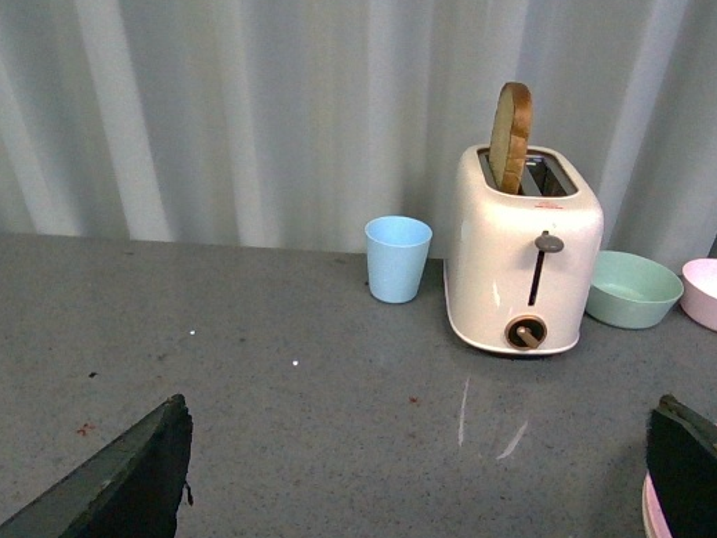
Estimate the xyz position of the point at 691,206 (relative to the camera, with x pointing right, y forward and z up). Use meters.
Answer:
(0.413, 0.677, 0.077)

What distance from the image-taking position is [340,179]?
2.380 feet

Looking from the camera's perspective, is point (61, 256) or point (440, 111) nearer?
point (440, 111)

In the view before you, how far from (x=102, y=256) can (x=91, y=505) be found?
75.3cm

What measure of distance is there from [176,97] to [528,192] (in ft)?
1.478

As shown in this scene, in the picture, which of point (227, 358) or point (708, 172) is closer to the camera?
point (227, 358)

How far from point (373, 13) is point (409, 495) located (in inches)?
19.37

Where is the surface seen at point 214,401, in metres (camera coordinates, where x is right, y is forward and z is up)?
(-0.131, 0.499, -0.121)

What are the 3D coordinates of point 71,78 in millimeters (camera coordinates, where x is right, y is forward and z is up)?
(-361, 708, 239)

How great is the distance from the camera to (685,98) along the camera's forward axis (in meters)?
0.647

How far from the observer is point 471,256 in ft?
1.750

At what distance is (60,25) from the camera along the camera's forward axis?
67.5cm

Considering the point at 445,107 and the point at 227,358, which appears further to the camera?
the point at 445,107

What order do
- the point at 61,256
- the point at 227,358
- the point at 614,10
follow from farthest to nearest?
the point at 61,256 → the point at 614,10 → the point at 227,358

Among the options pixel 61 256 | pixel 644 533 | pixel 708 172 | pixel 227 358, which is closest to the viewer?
pixel 644 533

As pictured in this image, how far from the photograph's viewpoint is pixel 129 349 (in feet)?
1.857

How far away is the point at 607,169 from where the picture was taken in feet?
2.195

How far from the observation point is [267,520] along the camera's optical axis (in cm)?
38.9

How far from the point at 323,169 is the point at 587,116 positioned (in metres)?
0.330

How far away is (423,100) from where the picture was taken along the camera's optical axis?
2.238 feet

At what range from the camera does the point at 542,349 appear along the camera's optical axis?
21.35 inches

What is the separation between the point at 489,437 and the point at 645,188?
435 mm

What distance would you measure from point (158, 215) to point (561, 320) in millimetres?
544
